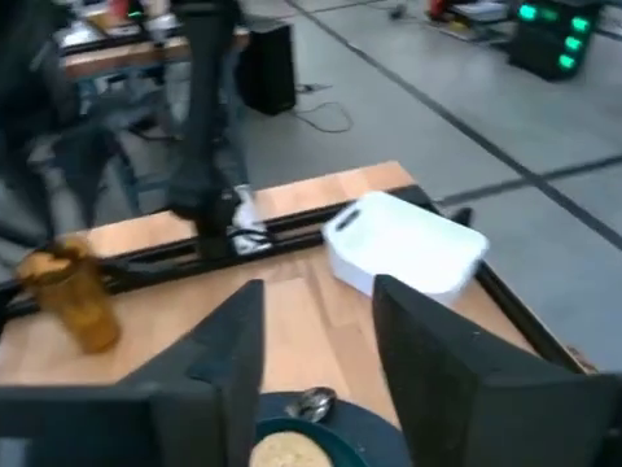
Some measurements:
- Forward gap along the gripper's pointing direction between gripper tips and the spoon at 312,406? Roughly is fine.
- 11 inches
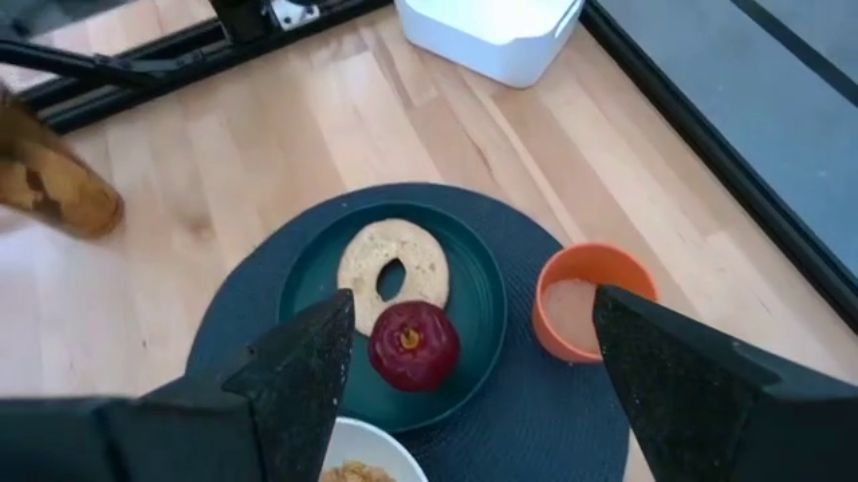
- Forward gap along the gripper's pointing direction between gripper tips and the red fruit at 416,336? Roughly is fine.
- 6 inches
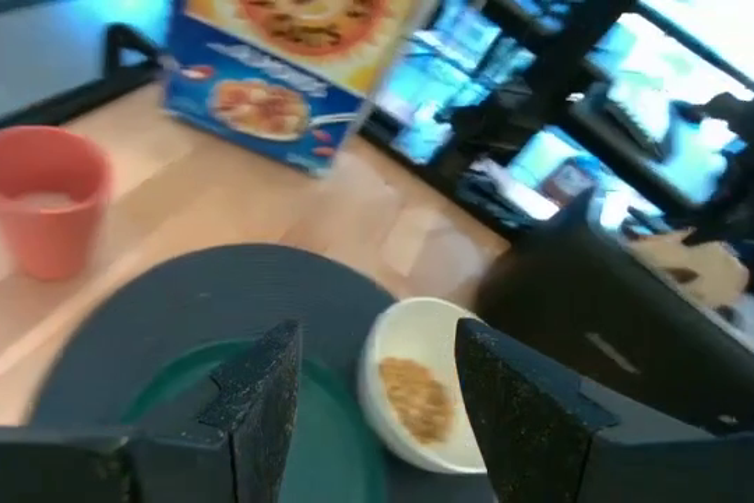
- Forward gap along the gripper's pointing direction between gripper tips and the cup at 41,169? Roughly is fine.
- 9 inches
